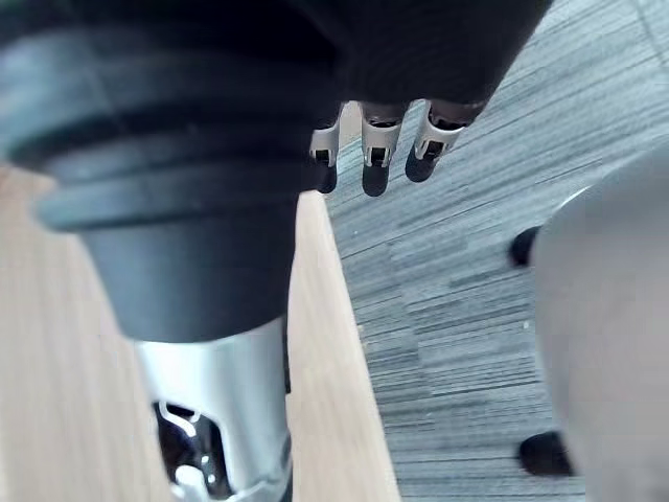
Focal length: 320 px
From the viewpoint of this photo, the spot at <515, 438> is 52.5cm away.
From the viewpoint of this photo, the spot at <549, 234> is 17.6cm away.
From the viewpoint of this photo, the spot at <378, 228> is 66.5cm away.
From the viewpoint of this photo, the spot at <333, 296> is 65.5cm away.
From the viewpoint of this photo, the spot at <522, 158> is 53.8cm away.
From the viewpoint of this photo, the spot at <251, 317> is 6.8cm away.
